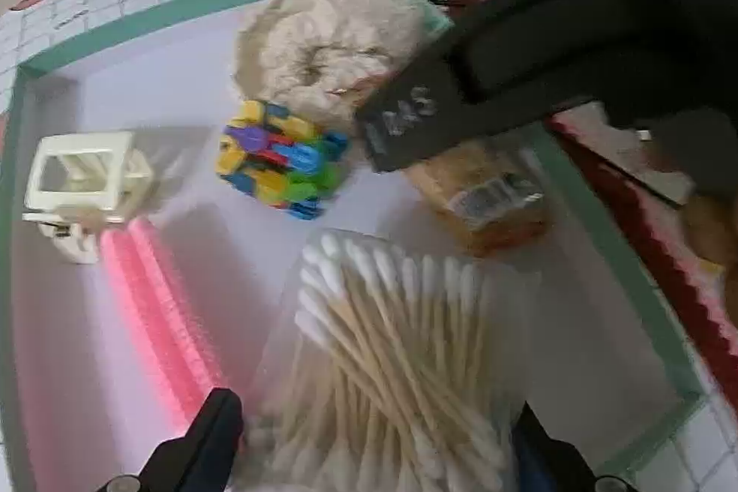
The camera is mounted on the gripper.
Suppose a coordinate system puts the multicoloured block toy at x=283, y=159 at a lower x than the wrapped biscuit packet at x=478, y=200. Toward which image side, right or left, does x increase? right
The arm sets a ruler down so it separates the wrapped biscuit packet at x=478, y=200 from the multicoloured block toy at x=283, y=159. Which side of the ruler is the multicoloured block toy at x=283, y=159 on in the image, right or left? left
